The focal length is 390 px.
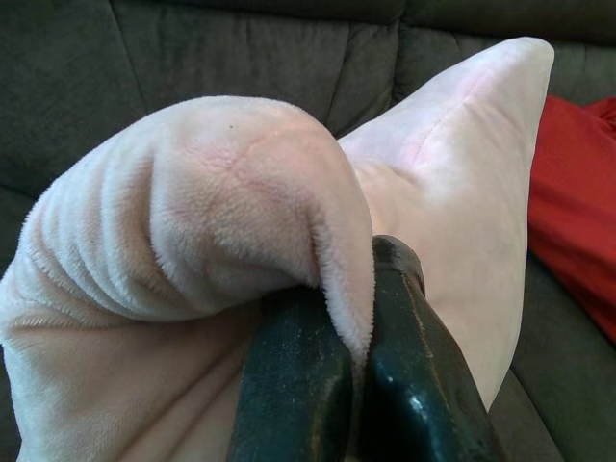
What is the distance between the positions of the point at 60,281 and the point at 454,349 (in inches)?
2.87

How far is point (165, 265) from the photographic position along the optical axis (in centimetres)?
6.3

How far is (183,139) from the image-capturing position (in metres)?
0.062

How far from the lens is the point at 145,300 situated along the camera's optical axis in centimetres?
6.9

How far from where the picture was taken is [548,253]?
597mm

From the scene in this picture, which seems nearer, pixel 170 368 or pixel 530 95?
pixel 170 368

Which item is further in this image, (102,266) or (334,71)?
(334,71)

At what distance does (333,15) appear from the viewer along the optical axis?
1.781 feet

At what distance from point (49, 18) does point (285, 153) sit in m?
0.475

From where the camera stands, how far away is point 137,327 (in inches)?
3.26

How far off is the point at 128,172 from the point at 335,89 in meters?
0.544

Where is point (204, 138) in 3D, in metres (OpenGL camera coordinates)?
(-0.017, 0.014, -0.061)

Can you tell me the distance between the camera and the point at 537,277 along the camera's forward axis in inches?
24.19

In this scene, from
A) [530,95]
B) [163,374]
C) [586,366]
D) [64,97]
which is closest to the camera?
[163,374]

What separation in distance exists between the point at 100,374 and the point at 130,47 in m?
0.452

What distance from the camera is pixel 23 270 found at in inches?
3.08

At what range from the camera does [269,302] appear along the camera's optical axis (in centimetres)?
6.8

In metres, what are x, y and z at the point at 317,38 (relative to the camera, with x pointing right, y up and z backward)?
(0.008, 0.261, -0.539)

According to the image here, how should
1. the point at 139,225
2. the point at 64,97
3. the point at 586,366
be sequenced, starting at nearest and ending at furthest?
the point at 139,225 → the point at 64,97 → the point at 586,366

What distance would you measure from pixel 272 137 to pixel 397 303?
1.32 inches

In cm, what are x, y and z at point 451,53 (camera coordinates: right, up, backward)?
(23.3, 28.7, -64.0)

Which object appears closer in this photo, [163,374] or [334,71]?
[163,374]

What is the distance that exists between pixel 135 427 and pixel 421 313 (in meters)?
0.065
